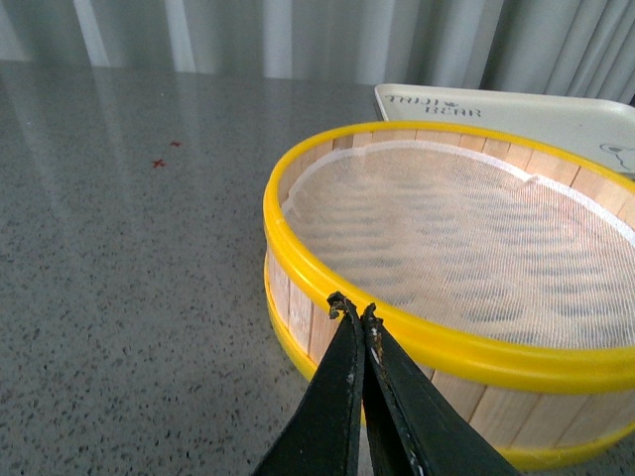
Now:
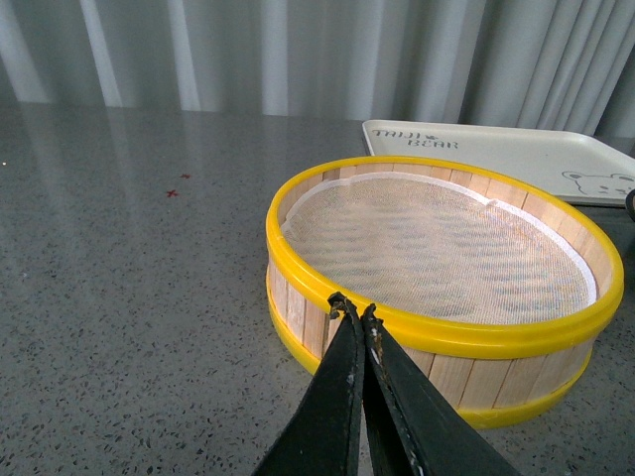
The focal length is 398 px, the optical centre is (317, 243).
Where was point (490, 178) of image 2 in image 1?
[533, 148]
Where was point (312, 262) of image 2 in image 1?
[319, 249]
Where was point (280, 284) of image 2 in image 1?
[280, 279]
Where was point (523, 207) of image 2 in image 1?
[572, 185]
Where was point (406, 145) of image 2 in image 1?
[423, 112]
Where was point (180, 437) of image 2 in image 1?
out of view
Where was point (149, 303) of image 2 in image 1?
[122, 297]
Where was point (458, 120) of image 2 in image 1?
[480, 86]
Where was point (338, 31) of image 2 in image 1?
out of view
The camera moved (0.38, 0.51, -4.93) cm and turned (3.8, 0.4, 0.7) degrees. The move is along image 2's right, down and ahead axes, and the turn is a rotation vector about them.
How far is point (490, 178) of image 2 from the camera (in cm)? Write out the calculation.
Same point in image 1: (533, 148)
Lens distortion: small
With the camera's turn undone = (533, 148) rotated by (-3.8, -0.4, -0.7) degrees = (526, 173)
Disparity in x = 526 - 490 = 36 px
Pixels from centre = 526 - 317 = 209 px
Depth = (focal length × move right - pixels from centre × move ahead) / disparity = (398 × 0.38 - 209 × (-4.93)) / 36 = (151.24 - (-1030.37)) / 36 = 1181.61 / 36 = 32.8 cm
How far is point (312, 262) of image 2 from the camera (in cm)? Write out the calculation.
Same point in image 1: (319, 249)
Lens distortion: small
With the camera's turn undone = (319, 249) rotated by (-3.8, -0.4, -0.7) degrees = (316, 275)
Disparity in y = 275 - 262 = 13 px
Pixels from centre = 275 - 243 = 32 px
Depth = (focal length × move down - pixels from centre × move ahead) / disparity = (398 × 0.51 - 32 × (-4.93)) / 13 = (202.98 - (-157.76)) / 13 = 360.74 / 13 = 27.7 cm
